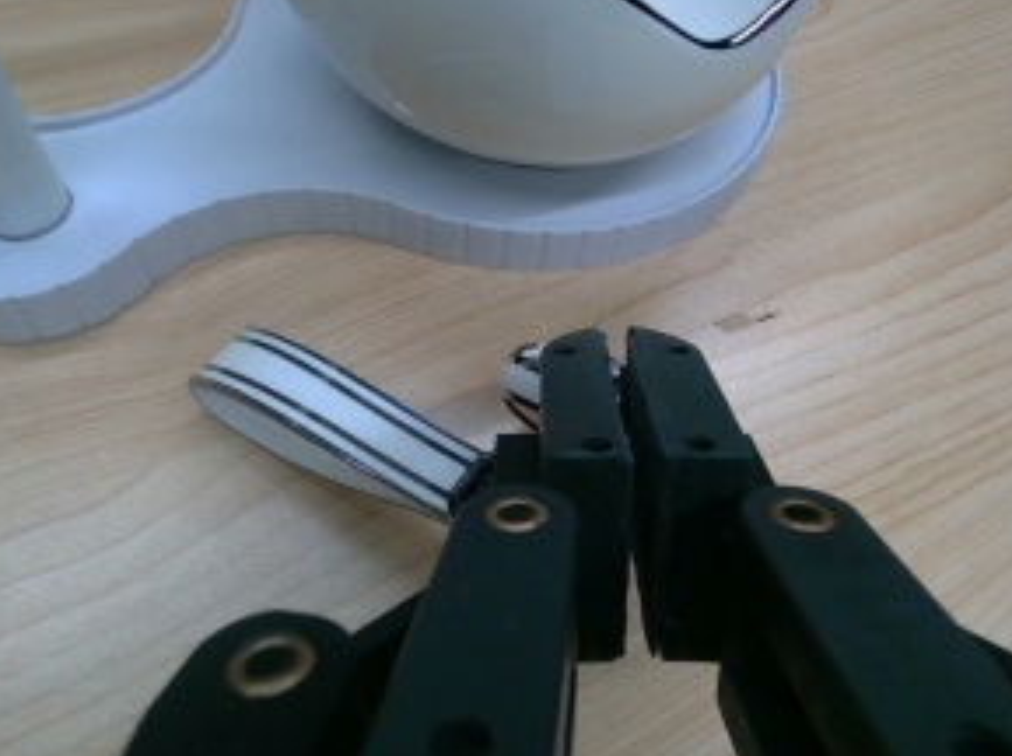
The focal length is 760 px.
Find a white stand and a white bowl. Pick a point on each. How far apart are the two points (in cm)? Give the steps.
White stand: pixel (246, 152), depth ~ 19.4 cm
White bowl: pixel (562, 43), depth ~ 14.0 cm
Gap in the image plane ~ 7.9 cm
Depth gap = 19.4 - 14.0 = 5.4 cm
Distance = sqrt(gap in the image plane**2 + depth gap**2) = sqrt(7.9**2 + 5.4**2) = 9.6 cm
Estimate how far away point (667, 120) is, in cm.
16.5
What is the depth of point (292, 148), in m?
0.197
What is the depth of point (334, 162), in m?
0.196
